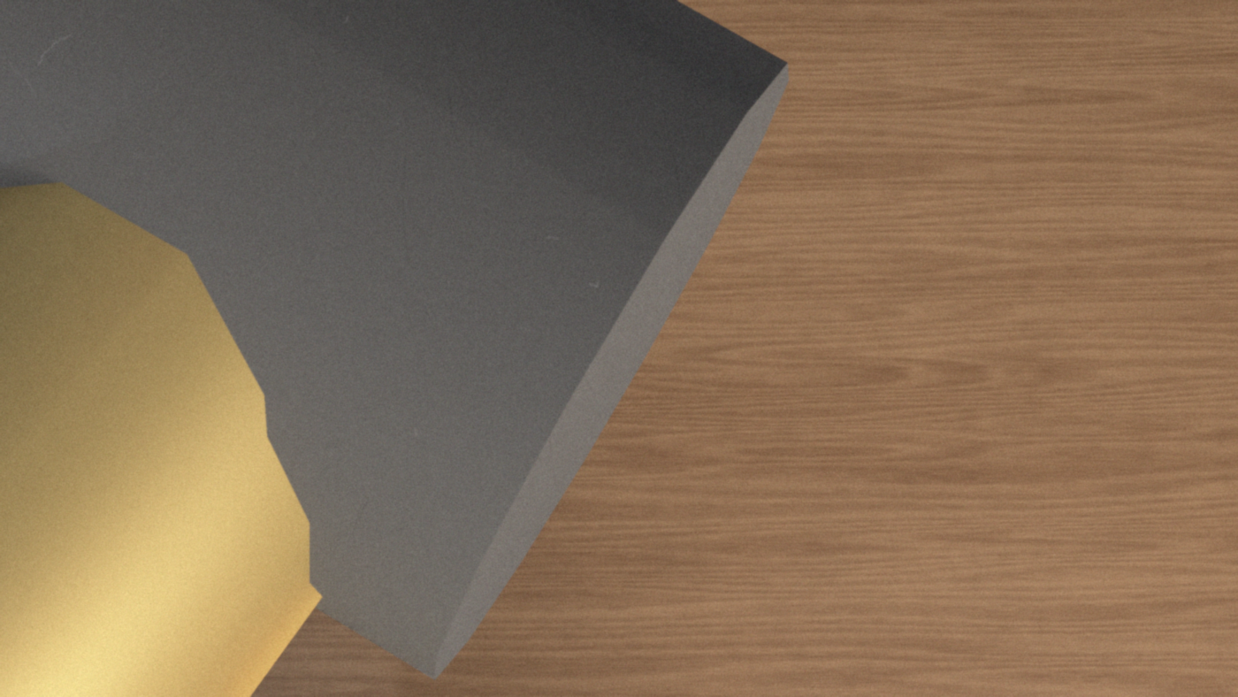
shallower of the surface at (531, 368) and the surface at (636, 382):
the surface at (531, 368)
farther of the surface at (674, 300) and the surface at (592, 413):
the surface at (674, 300)
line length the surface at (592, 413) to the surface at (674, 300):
3.9 centimetres
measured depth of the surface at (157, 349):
15.4 centimetres
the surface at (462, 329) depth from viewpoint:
15.3 centimetres
